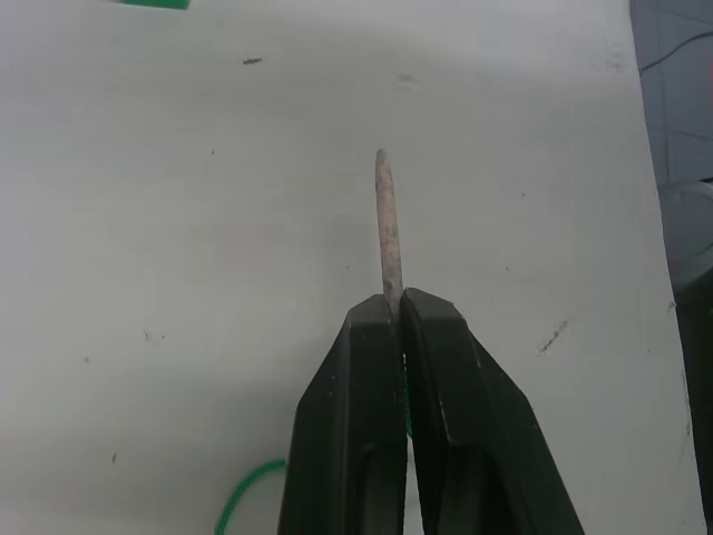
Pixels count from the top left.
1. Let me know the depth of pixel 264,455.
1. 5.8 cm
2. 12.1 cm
2. 12.1 cm
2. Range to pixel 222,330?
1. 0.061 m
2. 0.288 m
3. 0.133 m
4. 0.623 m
3. 0.133 m
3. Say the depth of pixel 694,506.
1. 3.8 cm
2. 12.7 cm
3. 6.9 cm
2. 12.7 cm
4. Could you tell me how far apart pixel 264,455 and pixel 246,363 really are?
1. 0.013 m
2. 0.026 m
2. 0.026 m
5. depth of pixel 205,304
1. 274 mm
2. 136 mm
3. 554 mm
2. 136 mm
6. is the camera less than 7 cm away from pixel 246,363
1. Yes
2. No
2. No
